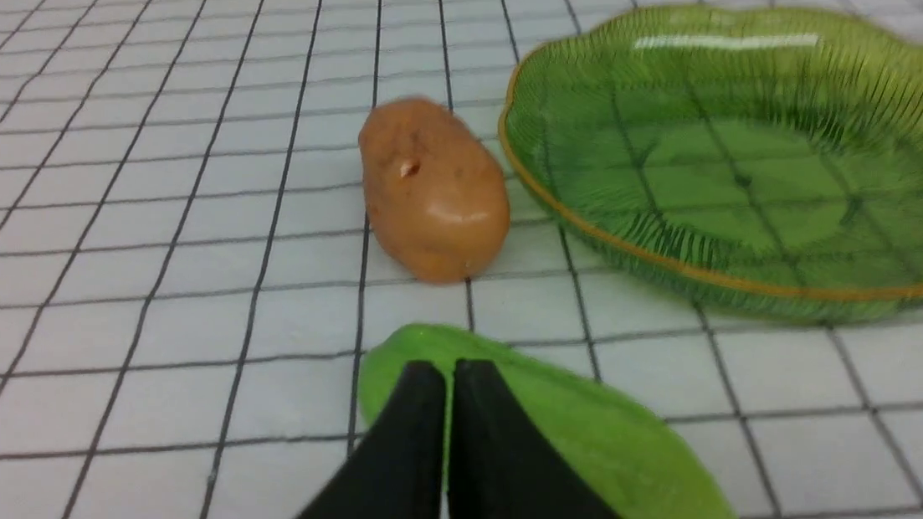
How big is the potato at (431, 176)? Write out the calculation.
True span ~ 8.7 cm
Endpoints: (415, 96), (453, 281)
Span in pixels = sqrt((453 - 415)**2 + (281 - 96)**2) = 189 px
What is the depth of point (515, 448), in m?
0.086
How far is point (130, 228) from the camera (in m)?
0.387
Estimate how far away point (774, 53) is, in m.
0.438
